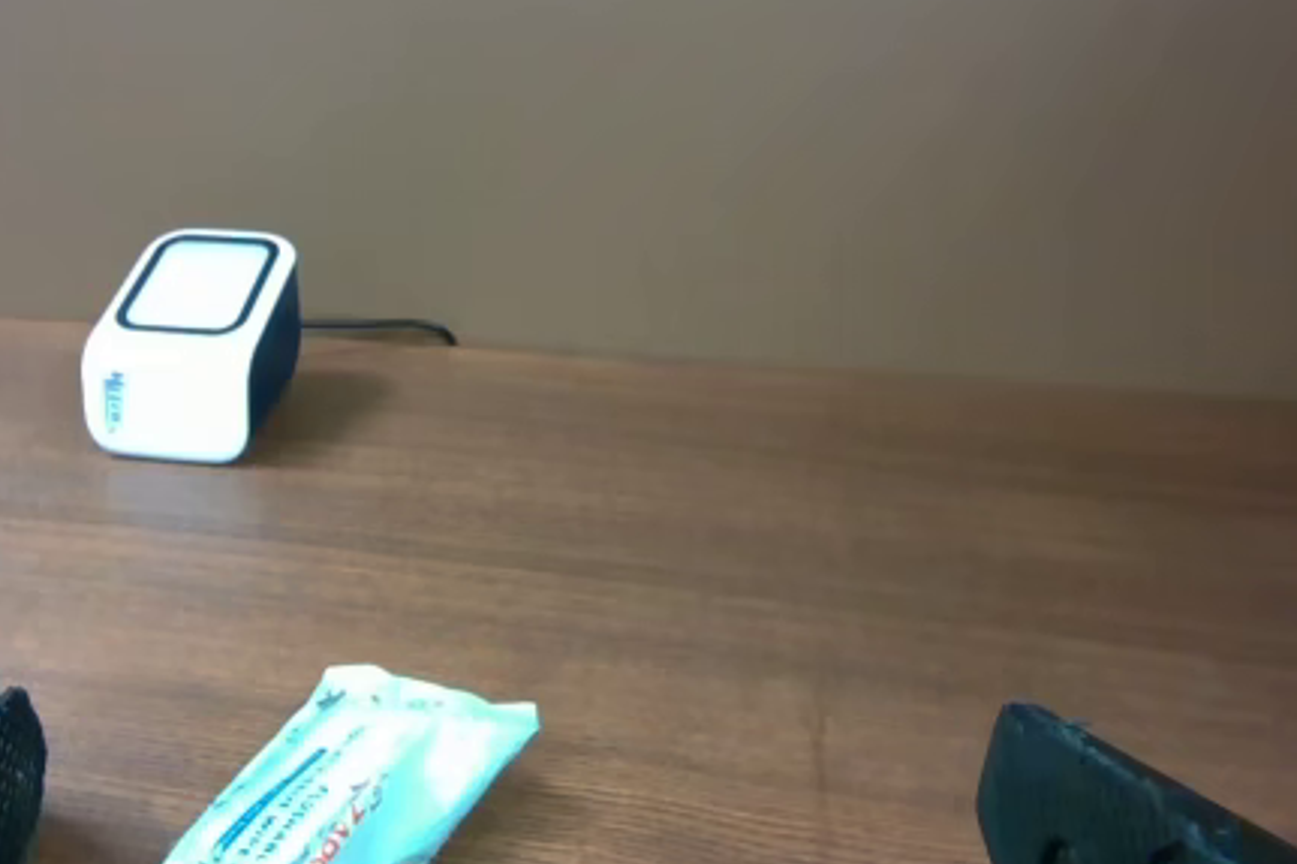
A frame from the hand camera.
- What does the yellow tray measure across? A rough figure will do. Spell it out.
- not in this picture
